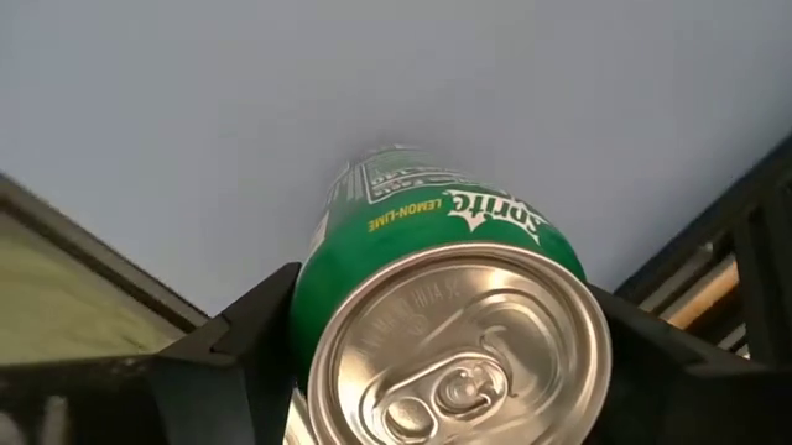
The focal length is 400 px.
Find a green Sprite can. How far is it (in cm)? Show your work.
Position in the image: (449, 328)
Edge pixels: (295, 295), (590, 295)
Apparent size = 590 - 295 = 295 px
Real size ~ 5.4 cm
Distance = focal length * real size / apparent size = 400 * 5.4 / 295 = 7.3 cm
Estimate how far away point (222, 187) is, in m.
0.145
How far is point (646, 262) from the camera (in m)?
0.161
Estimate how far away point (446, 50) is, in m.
0.140
